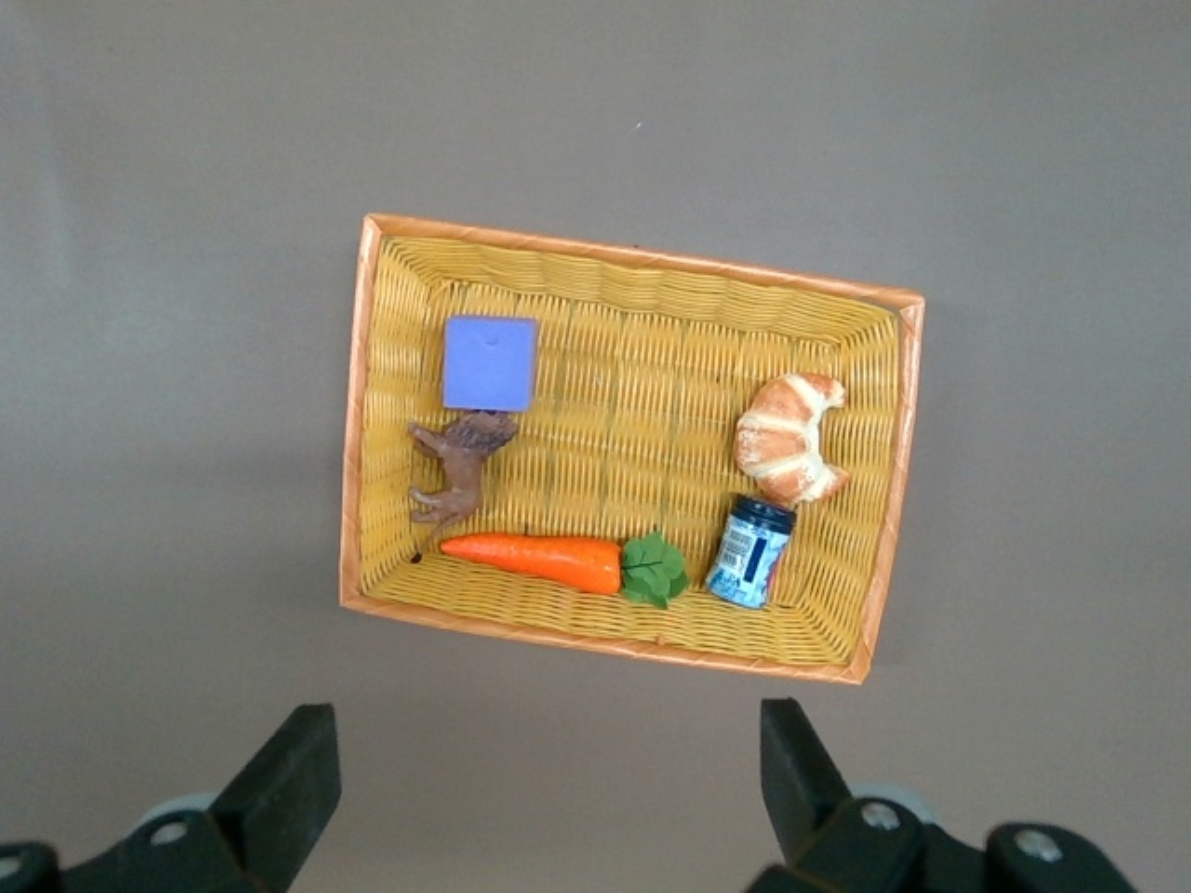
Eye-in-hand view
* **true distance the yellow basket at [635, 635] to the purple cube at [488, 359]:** 0.226 m
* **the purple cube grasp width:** 0.063 m
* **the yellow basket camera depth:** 0.531 m
